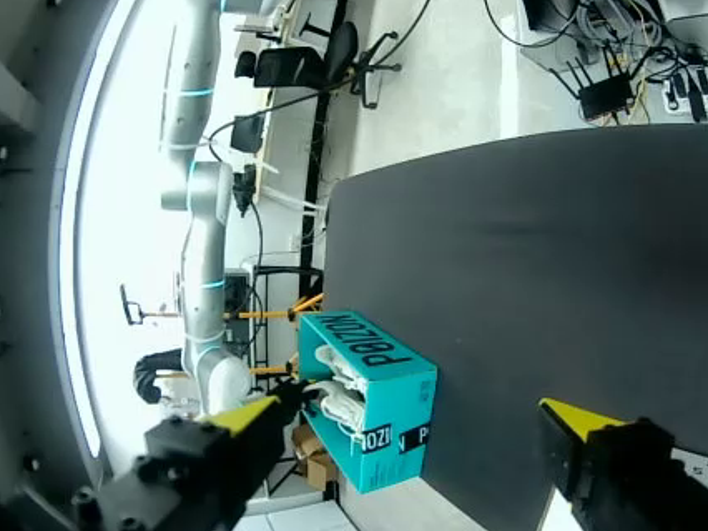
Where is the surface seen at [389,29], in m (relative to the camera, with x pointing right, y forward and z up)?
(0.219, 2.382, 1.933)

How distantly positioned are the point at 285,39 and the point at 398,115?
1365 mm

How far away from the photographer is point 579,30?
0.748m

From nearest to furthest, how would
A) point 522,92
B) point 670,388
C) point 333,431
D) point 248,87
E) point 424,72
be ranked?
point 670,388
point 333,431
point 522,92
point 424,72
point 248,87

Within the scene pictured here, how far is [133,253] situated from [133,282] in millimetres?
261

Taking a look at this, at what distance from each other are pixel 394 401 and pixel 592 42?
1.208 meters

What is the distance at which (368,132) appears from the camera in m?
2.612

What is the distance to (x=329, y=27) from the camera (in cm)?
327.1

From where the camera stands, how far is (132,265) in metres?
2.834

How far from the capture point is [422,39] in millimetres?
1987

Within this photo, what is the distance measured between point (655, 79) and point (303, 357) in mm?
1369

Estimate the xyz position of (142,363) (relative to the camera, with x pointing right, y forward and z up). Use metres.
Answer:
(-1.712, 2.333, -0.735)

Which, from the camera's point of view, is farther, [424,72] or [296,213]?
[296,213]

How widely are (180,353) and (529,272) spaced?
9.273 feet

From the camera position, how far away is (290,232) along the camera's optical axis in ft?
11.431

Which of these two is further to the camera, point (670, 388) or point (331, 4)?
point (331, 4)

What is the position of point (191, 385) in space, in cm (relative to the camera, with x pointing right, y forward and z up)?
(-161.5, 301.4, -112.4)

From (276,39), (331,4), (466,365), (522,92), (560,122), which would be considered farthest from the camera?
(331,4)

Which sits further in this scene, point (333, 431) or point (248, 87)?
point (248, 87)

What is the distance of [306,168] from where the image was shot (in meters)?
3.520

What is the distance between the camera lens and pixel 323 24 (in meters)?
3.231

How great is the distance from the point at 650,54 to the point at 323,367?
1408 mm

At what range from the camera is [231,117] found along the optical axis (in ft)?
9.744
